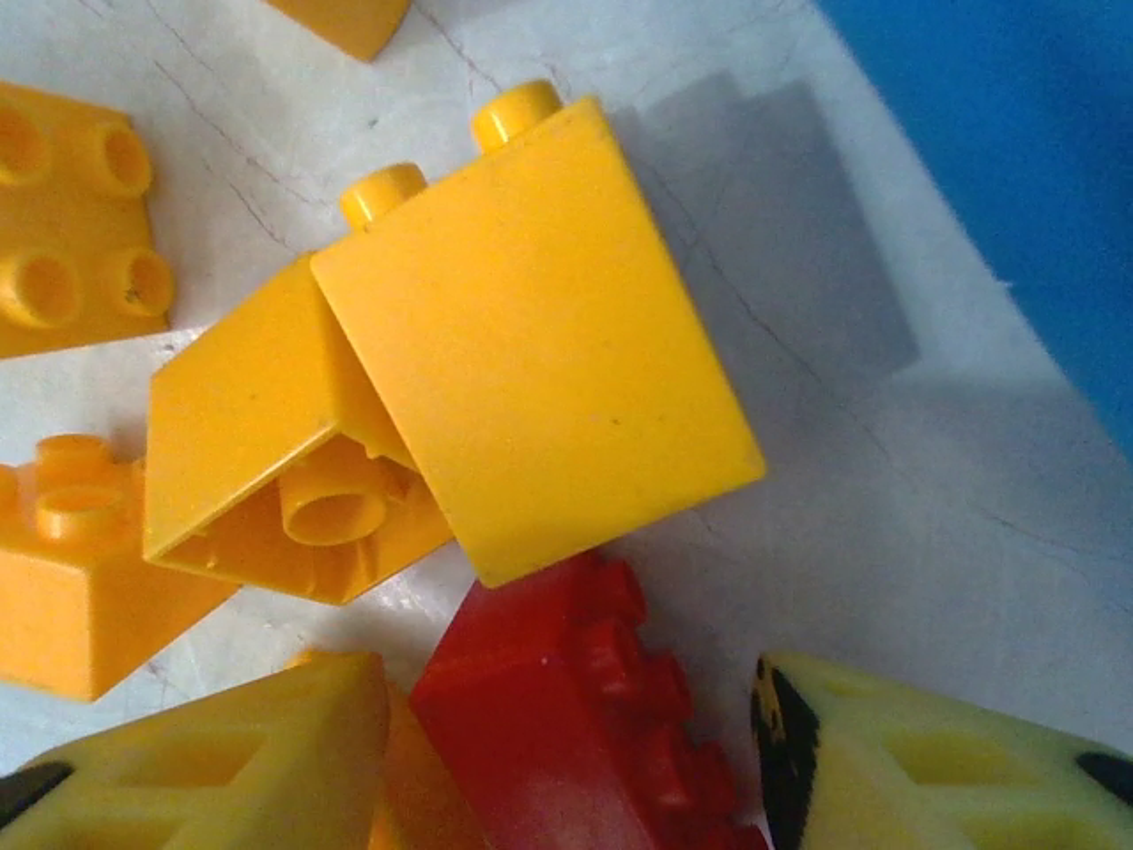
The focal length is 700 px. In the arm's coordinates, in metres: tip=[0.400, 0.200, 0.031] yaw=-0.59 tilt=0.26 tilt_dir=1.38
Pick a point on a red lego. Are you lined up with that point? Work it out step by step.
Red lego: pixel (549, 705)
Where the gripper would land: (569, 689)
Offset right in the picture ≈ -0.001 m
Offset up in the picture ≈ 0.009 m, ignoring height (the point only appears below the landing spot because of the viewpoint)
Picture right, in the arm's axes = (cos(yaw), sin(yaw)) = (cos(-0.59), sin(-0.59)) = (0.831, -0.556)
Picture up, in the arm's axes = (-sin(yaw), cos(yaw)) = (0.556, 0.831)
Move = offset right · picture right + offset up · picture up = -0.001 · (0.831, -0.556) + 0.009 · (0.556, 0.831) = (0.004, 0.008) m
Target = tip + move = (0.400, 0.200) + (0.004, 0.008) = (0.404, 0.208) m
Length of the move = √(0.004² + 0.008²) = 0.009 m
Lined up (within 0.02 m)? 0.009 < 0.02, so yes
